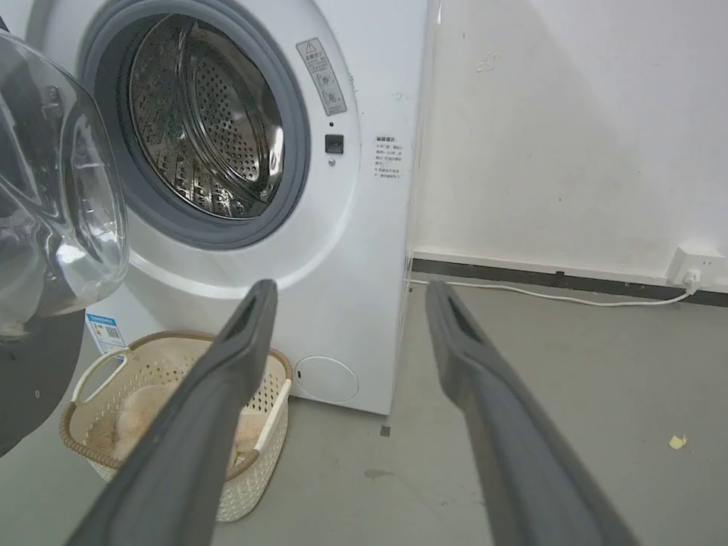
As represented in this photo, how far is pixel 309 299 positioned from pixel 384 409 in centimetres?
25.1

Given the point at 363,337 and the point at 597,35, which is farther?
the point at 597,35

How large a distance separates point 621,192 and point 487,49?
1.509 feet

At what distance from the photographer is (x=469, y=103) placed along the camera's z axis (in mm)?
865

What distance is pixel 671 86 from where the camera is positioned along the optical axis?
0.775 metres

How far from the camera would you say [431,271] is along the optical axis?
3.611 ft

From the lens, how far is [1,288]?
0.878 feet

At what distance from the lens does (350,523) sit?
533 millimetres

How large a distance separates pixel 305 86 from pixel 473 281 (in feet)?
2.651

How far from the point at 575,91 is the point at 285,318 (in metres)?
0.776

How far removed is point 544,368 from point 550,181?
1.455ft

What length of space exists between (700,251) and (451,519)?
0.883 m

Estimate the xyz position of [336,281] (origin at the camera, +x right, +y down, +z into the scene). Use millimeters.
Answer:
(-39, 11, 524)

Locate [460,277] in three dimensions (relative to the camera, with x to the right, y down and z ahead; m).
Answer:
(0.277, 0.012, 1.096)

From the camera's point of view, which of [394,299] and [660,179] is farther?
[660,179]

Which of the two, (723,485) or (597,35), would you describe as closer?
(723,485)

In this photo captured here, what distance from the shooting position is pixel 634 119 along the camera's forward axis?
2.693ft

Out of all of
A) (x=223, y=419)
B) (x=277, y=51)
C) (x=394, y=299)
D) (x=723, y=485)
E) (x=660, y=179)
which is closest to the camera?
(x=223, y=419)

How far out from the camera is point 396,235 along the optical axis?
1.537 feet

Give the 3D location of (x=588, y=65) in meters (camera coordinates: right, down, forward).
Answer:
(0.468, -0.432, 0.783)

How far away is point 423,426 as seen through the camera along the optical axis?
67.7 centimetres

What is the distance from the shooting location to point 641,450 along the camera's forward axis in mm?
645

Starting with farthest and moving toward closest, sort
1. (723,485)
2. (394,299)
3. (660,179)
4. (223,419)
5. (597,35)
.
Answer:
(660,179) > (597,35) > (723,485) > (394,299) > (223,419)
